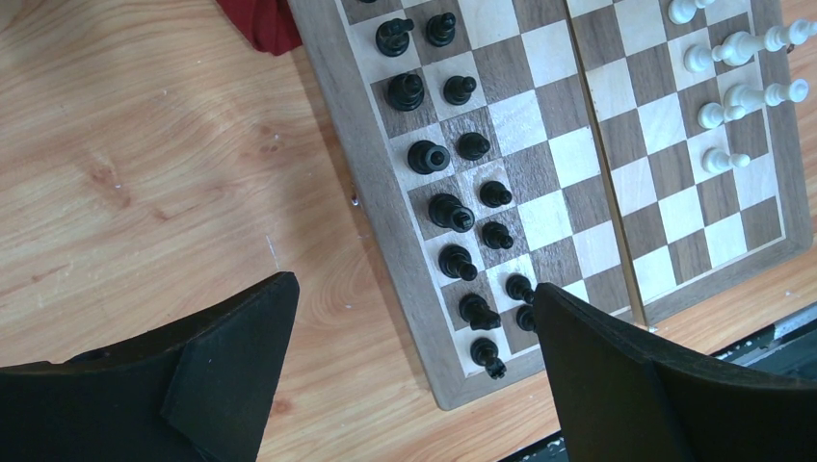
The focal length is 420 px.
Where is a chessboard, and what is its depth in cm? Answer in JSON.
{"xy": [580, 110], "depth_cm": 24.5}
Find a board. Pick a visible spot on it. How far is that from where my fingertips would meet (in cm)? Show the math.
Where the fingertips would meet: pixel (413, 287), depth ≈ 14.9 cm
Board: pixel (551, 159), depth ≈ 24.8 cm
Forward = object depth - fingertip depth = 24.8 - 14.9 = 9.9 cm
Right of the fingertips ≈ 8.2 cm
Down from the fingertips ≈ -6.4 cm
Total distance = √(forward² + right² + down²) = √(9.9² + 8.2² + (-6.4)²) = 14.4 cm
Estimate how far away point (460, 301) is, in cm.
25.4
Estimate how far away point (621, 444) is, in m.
0.084
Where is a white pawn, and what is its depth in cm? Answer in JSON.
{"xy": [716, 161], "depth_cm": 26.0}
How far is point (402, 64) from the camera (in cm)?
22.3
